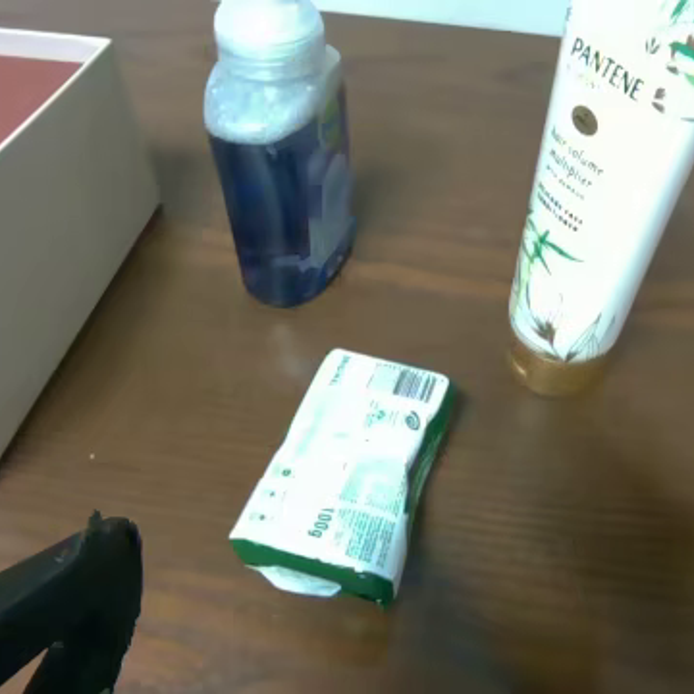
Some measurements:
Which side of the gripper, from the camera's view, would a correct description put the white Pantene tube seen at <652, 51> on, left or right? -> right
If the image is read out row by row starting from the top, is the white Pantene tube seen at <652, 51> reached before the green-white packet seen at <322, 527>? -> yes
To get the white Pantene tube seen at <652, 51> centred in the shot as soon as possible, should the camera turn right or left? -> right
